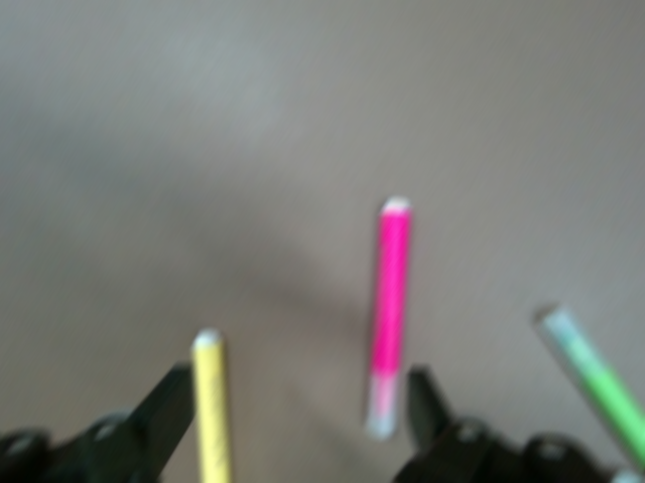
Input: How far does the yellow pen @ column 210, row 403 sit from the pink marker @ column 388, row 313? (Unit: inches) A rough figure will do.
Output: 5 inches
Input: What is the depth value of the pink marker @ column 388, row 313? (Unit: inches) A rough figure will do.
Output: 9 inches
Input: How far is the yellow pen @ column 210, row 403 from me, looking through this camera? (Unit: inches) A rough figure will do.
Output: 9 inches
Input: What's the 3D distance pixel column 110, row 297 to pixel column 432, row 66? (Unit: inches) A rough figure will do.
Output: 10 inches
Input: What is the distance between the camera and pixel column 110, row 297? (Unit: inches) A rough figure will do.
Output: 10 inches
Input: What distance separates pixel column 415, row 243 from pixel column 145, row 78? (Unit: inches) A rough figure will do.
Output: 8 inches
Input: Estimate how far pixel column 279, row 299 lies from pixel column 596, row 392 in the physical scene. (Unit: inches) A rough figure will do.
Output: 7 inches
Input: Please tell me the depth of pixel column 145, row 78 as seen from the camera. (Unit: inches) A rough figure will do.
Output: 10 inches
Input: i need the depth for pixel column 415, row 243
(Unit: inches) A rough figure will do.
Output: 9 inches
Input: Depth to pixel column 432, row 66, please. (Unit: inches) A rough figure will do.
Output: 9 inches
